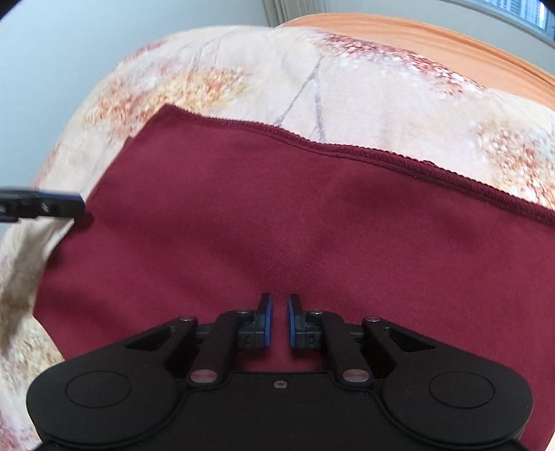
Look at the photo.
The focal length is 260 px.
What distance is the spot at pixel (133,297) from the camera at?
Approx. 5.8 inches
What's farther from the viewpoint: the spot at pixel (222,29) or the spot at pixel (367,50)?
The spot at pixel (222,29)
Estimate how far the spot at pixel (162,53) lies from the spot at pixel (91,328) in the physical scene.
Approx. 16.7 inches
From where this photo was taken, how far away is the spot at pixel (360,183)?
Approx. 6.3 inches
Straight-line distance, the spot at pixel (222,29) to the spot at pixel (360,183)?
Approx. 16.5 inches
